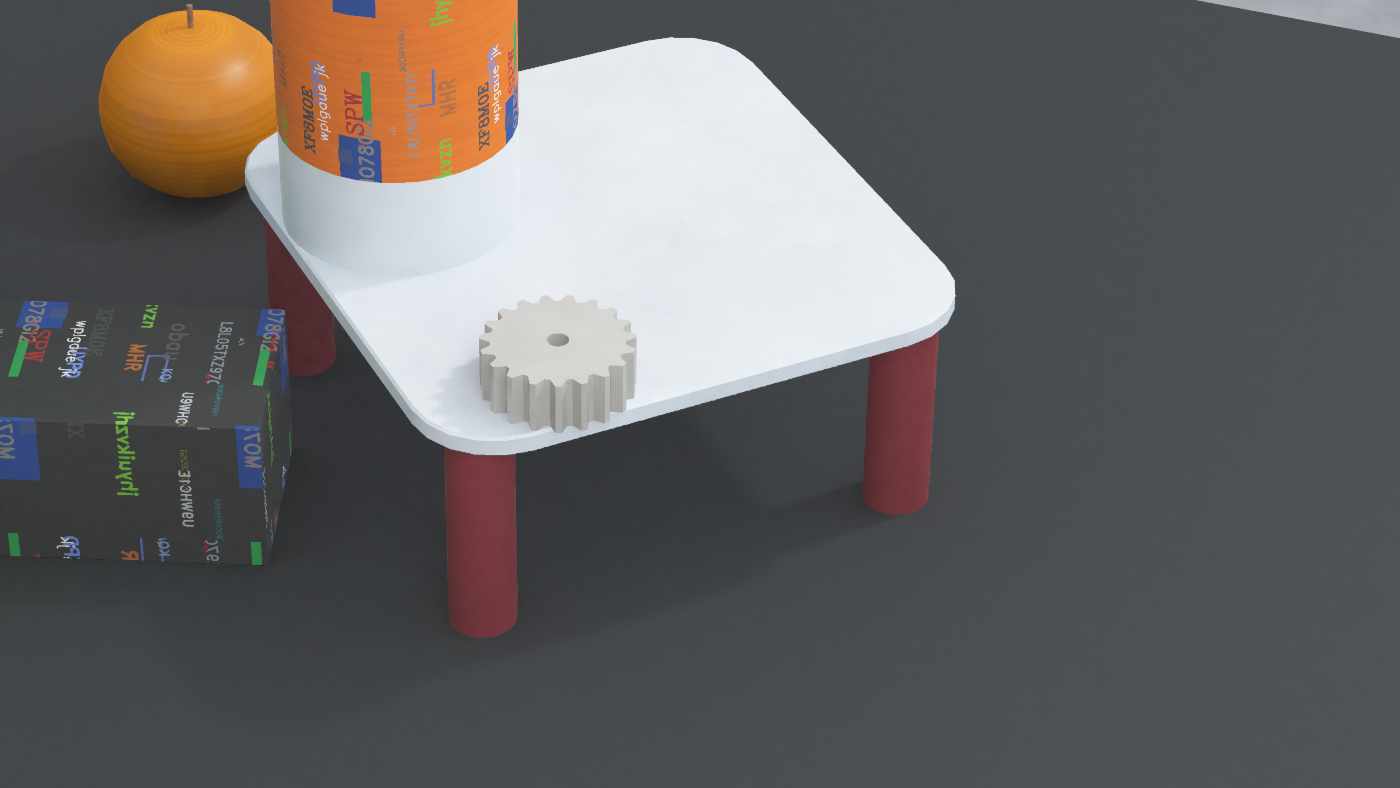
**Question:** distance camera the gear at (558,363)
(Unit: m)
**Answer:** Seen from the camera, the gear at (558,363) lies at a depth of 1.34 m.

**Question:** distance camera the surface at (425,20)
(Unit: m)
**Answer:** Seen from the camera, the surface at (425,20) lies at a depth of 1.35 m.

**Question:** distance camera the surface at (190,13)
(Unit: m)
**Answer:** Seen from the camera, the surface at (190,13) lies at a depth of 1.58 m.

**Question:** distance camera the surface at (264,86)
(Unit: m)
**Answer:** Seen from the camera, the surface at (264,86) lies at a depth of 1.59 m.

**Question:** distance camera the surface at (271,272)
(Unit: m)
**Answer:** Seen from the camera, the surface at (271,272) lies at a depth of 1.50 m.

